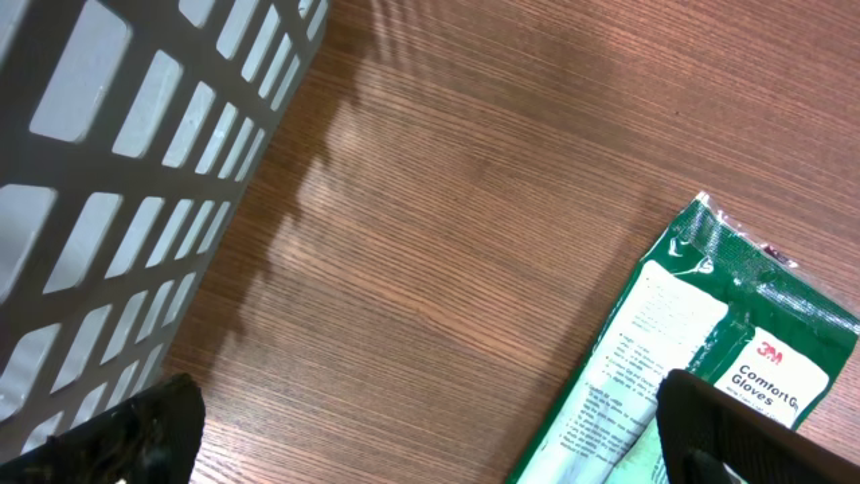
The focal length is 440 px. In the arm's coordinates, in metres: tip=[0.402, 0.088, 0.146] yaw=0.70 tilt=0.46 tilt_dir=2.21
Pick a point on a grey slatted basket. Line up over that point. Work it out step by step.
Grey slatted basket: at (148, 85)
Going straight down, the gripper lands at: (422, 303)
Offset right in the picture ≈ -0.075 m
Offset up in the picture ≈ 0.076 m
Picture right, in the arm's axes = (cos(yaw), sin(yaw)) = (cos(0.70), sin(0.70)) = (0.765, 0.644)
Picture up, in the arm's axes = (-sin(yaw), cos(yaw)) = (-0.644, 0.765)
Move = offset right × picture right + offset up × picture up = -0.075 × (0.765, 0.644) + 0.076 × (-0.644, 0.765) = (-0.106, 0.010) m
New position = tip + move = (0.402, 0.088) + (-0.106, 0.010) = (0.296, 0.098) m
Length of the move = √((-0.106)² + 0.010²) = 0.106 m
Lined up before moving (within 0.02 m)? 0.106 ≥ 0.02, so no
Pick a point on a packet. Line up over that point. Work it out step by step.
Packet: at (718, 315)
Going straight down, the gripper lands at: (422, 303)
Offset right in the picture ≈ 0.167 m
Offset up in the picture ≈ -0.003 m
Picture right, in the arm's axes = (cos(yaw), sin(yaw)) = (cos(0.70), sin(0.70)) = (0.765, 0.644)
Picture up, in the arm's axes = (-sin(yaw), cos(yaw)) = (-0.644, 0.765)
Move = offset right × picture right + offset up × picture up = 0.167 × (0.765, 0.644) + (-0.003) × (-0.644, 0.765) = (0.130, 0.105) m
New position = tip + move = (0.402, 0.088) + (0.130, 0.105) = (0.532, 0.193) m
Length of the move = √(0.130² + 0.105²) = 0.167 m
Lined up before moving (within 0.02 m)? 0.167 ≥ 0.02, so no
